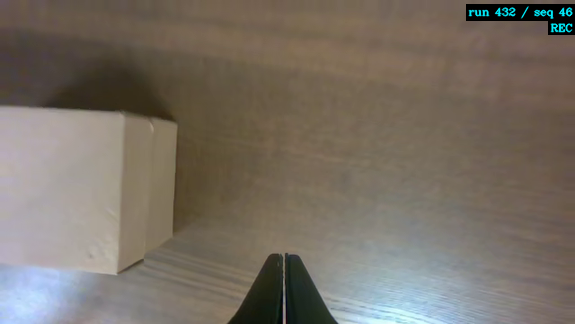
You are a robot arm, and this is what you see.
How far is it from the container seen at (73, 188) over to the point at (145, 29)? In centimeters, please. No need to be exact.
21 cm.

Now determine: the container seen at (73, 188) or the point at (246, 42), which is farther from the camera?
The point at (246, 42).

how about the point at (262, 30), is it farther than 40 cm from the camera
No.

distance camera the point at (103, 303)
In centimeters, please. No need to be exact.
36 cm.

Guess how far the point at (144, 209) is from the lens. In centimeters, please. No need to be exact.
28 cm.

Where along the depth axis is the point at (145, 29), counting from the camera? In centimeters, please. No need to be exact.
35 cm.

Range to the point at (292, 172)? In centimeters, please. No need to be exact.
33 cm.

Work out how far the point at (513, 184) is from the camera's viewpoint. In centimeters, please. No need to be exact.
31 cm.

